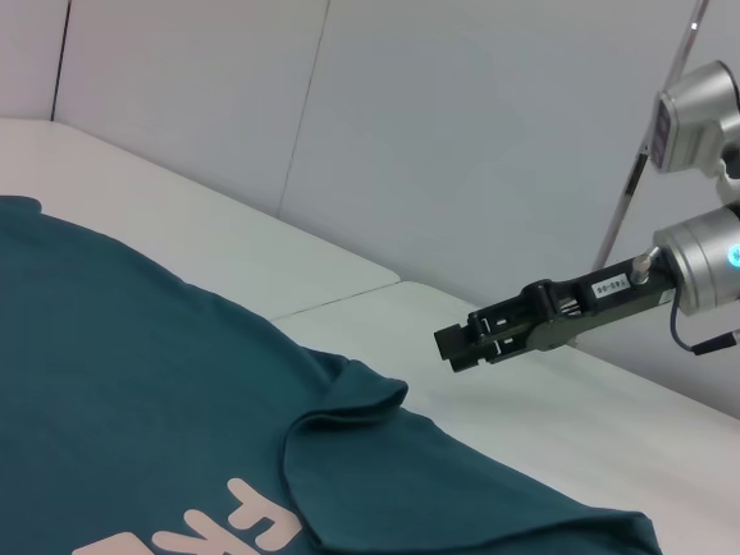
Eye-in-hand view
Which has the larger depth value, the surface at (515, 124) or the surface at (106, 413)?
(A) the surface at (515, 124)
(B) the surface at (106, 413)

A

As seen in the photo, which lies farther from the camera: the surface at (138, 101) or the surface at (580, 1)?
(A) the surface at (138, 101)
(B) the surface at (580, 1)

A

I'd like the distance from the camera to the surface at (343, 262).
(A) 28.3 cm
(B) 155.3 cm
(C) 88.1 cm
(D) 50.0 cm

C

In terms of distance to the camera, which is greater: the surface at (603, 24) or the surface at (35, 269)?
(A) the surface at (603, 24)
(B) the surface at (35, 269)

A

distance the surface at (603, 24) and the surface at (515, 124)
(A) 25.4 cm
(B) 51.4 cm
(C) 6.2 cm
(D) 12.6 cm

D

